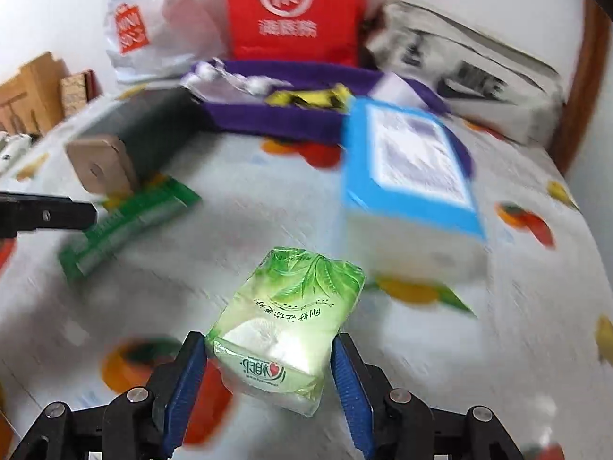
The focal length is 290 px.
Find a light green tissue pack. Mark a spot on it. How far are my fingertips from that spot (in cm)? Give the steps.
Where the fingertips would meet: pixel (271, 344), depth ≈ 12.9 cm
Light green tissue pack: pixel (287, 317), depth ≈ 11.8 cm
Forward = object depth - fingertip depth = 11.8 - 12.9 = -1.1 cm
Right of the fingertips ≈ 0.6 cm
Down from the fingertips ≈ -1.5 cm
Distance = √(forward² + right² + down²) = √((-1.1)² + 0.6² + (-1.5)²) = 2.0 cm
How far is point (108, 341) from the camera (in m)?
0.158
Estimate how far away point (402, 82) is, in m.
0.263
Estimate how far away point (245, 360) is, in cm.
10.6
